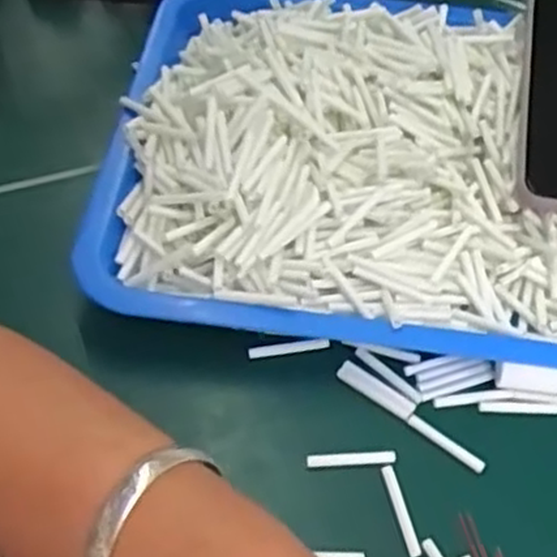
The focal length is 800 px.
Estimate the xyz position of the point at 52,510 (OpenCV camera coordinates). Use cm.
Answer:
(-7.7, 7.9, 28.3)

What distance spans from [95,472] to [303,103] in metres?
0.23

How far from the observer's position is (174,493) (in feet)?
0.91

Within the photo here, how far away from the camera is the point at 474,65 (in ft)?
1.47

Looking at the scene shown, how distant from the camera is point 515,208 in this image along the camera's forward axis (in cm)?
42.3

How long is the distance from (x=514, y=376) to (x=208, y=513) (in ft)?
0.61

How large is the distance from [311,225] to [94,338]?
12.7cm

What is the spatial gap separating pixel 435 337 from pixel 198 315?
0.11 metres

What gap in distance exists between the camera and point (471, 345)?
374mm

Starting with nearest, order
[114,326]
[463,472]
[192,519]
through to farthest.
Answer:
[192,519] < [463,472] < [114,326]

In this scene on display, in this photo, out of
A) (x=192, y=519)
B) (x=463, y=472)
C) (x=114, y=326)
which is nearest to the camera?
(x=192, y=519)

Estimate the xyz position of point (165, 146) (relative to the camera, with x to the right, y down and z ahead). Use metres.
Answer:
(-0.059, -0.070, 0.422)

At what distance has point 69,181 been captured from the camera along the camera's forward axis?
0.46 meters

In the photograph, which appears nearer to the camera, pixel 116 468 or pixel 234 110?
pixel 116 468

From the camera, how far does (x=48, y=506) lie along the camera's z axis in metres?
0.28

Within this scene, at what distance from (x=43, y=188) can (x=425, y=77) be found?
8.87 inches

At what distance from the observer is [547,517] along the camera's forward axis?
0.36 meters

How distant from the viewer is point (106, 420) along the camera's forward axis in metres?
0.29

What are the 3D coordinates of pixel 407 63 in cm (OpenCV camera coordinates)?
(7.4, -12.3, 44.6)

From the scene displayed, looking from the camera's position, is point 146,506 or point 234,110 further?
point 234,110

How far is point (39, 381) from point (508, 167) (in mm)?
270

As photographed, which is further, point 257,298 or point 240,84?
point 240,84

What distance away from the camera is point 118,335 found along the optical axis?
1.364ft
